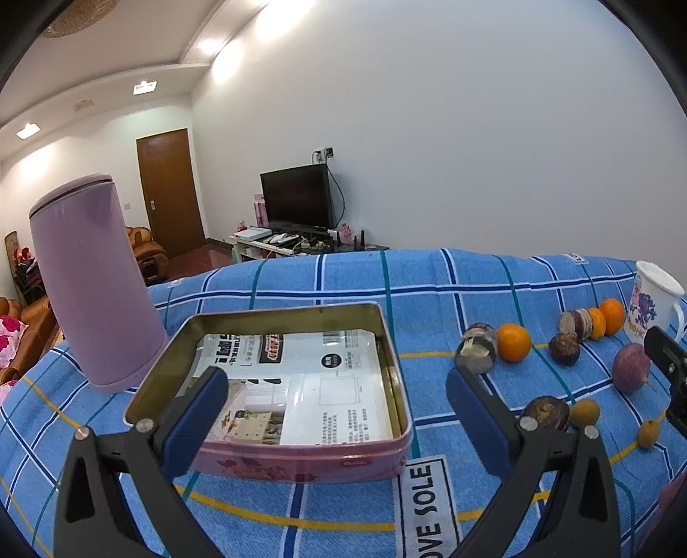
The depth of the pink tin located at (300, 459) is 12 cm.
Of pixel (263, 88) and pixel (197, 122), the lower depth value goes to pixel (263, 88).
Seen from the camera, pixel (454, 262) lies at a depth of 29 cm.
Pixel (281, 163) is farther from the camera than pixel (470, 91) by 117 cm.
The photo places pixel (394, 470) at a depth of 13 cm.
Along the camera's viewing axis, pixel (235, 205) is 289 cm out.
distance from pixel (281, 163) to pixel (235, 205) is roughly 116 cm
